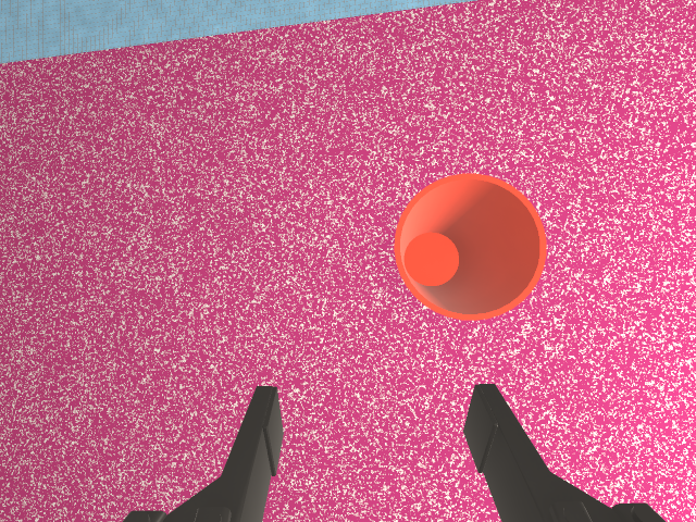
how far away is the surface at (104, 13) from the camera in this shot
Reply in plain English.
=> Looks like 49.6 in.
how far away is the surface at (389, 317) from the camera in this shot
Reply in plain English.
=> Looks like 10.7 in.
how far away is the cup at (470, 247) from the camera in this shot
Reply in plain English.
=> Looks like 9.4 in.
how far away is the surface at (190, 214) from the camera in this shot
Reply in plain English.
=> Looks like 11.6 in.
